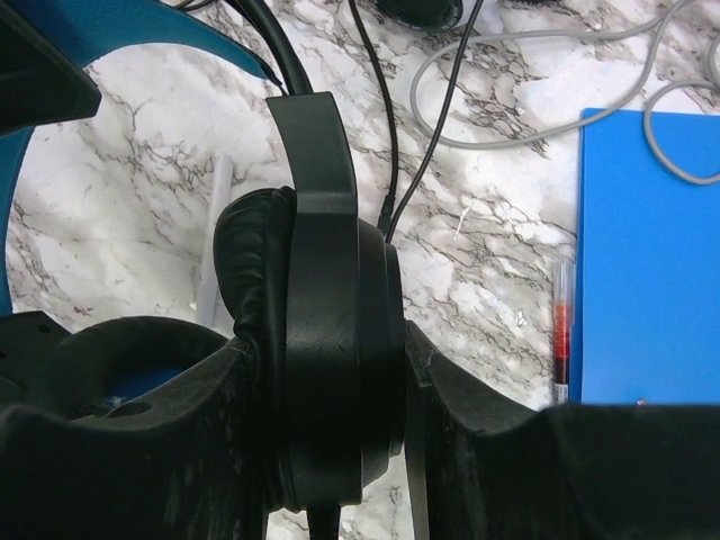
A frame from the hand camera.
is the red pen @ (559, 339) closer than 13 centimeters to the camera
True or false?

false

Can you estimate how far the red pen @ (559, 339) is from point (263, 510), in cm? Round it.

about 26 centimeters

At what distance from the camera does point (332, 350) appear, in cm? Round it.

about 11 centimeters

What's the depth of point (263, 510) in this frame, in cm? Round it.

about 10 centimeters

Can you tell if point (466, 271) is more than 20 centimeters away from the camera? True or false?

true

